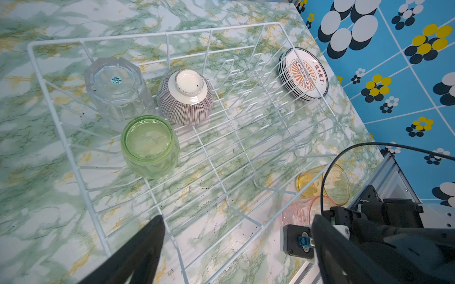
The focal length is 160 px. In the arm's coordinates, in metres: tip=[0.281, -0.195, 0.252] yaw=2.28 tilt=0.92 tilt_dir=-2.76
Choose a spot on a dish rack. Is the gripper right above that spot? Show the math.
Dish rack: at (245, 153)
Spot straight below the gripper: (186, 208)
Gap right in the image ≈ 0.126 m
Gap up in the image ≈ 0.110 m
Image right, in the arm's axes = (cos(yaw), sin(yaw)) = (cos(2.28), sin(2.28)) = (-0.651, 0.759)
Image up, in the arm's axes = (-sin(yaw), cos(yaw)) = (-0.759, -0.651)
Move = gap right · image right + gap up · image up = 0.126 · (-0.651, 0.759) + 0.110 · (-0.759, -0.651) = (-0.166, 0.024) m
Goal = tip + move = (0.281, -0.195) + (-0.166, 0.024) = (0.115, -0.171) m
Length of the move = √((-0.166)² + 0.024²) = 0.168 m
Lined up (within 0.02 m)? 0.168 ≥ 0.02, so no
